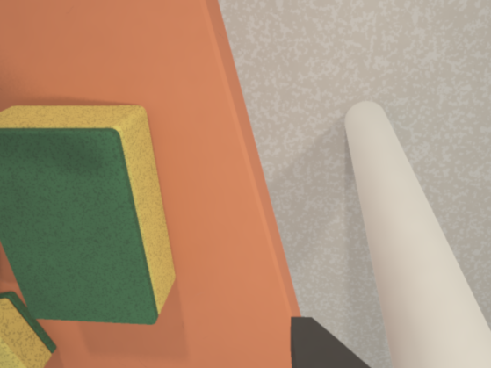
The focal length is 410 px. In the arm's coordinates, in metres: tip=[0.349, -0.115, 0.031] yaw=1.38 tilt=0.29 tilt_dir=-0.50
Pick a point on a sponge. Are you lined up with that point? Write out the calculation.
Sponge: at (80, 212)
Going straight down, the gripper lands at: (222, 140)
Error right in the image ≈ -0.063 m
Error up in the image ≈ -0.024 m
Image right, in the arm's axes = (cos(yaw), sin(yaw)) = (cos(1.38), sin(1.38)) = (0.190, 0.982)
Image up, in the arm's axes = (-sin(yaw), cos(yaw)) = (-0.982, 0.190)
Move = error right * image right + error up * image up = -0.063 * (0.190, 0.982) + (-0.024) * (-0.982, 0.190) = (0.012, -0.066) m
Goal = tip + move = (0.349, -0.115) + (0.012, -0.066) = (0.361, -0.181) m
Length of the move = sqrt(0.012^2 + (-0.066)^2) = 0.067 m
Lined up (within 0.02 m)? 0.067 >= 0.02, so no
